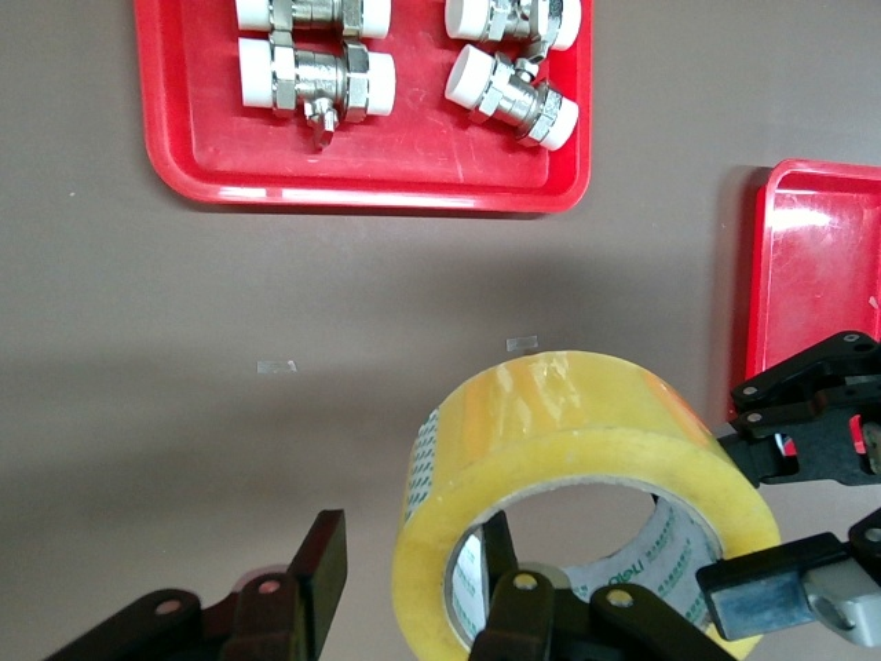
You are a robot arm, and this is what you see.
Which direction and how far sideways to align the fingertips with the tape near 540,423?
3.9 centimeters right
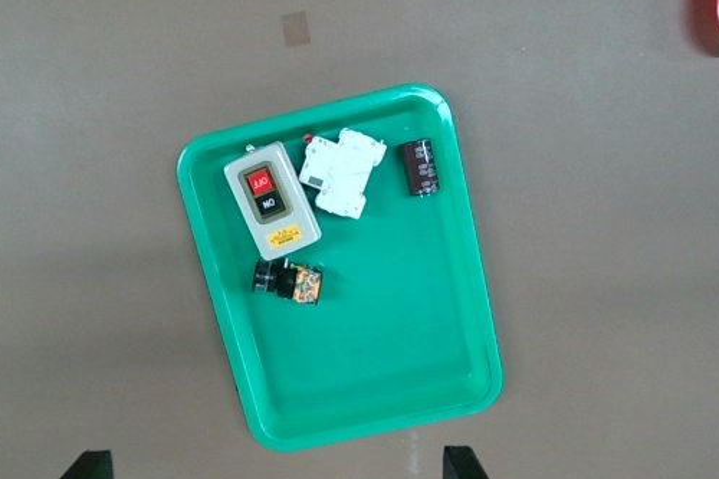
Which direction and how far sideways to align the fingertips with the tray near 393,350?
8.9 centimeters right
